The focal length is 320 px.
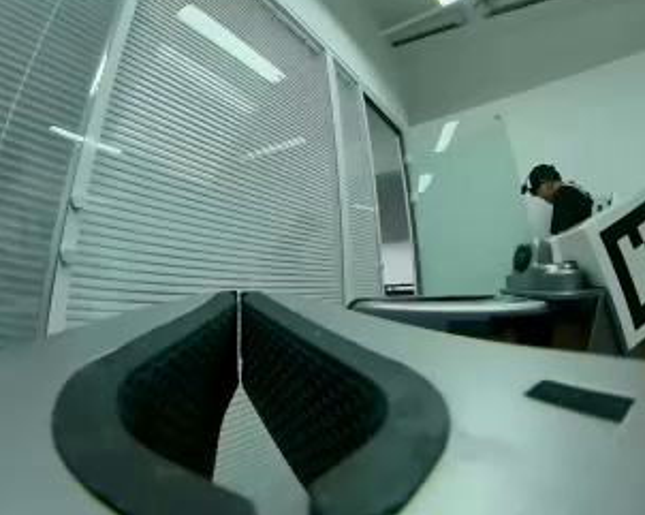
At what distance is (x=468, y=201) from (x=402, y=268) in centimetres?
77.6

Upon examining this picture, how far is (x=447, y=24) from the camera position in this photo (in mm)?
2851

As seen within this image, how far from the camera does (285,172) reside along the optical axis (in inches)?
46.28

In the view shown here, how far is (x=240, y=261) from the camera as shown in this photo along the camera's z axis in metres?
0.959

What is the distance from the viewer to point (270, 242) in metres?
1.085

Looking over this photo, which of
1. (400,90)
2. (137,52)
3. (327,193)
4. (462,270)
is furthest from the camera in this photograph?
(400,90)

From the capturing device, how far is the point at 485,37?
9.024ft

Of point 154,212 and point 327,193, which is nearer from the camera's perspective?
point 154,212

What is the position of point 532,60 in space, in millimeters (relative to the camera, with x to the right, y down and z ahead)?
(2100, -1620, 2541)

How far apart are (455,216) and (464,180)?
316 millimetres

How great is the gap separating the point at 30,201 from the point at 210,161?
1.656ft

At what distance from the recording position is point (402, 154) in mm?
2787

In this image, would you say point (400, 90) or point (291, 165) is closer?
point (291, 165)

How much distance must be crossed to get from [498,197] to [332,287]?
181.5 centimetres

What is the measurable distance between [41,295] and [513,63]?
3689 millimetres

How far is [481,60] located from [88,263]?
3.545m

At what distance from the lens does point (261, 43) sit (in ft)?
3.607

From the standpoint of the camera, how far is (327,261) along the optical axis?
1.402 meters

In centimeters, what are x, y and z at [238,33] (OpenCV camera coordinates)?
(-28.7, -82.6, 97.2)

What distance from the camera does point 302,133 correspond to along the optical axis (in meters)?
1.301

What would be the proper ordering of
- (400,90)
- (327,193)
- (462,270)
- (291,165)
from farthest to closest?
(400,90) > (462,270) > (327,193) > (291,165)

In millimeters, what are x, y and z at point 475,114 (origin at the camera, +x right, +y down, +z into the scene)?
(1425, -1167, 2687)

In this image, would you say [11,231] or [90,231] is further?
[90,231]
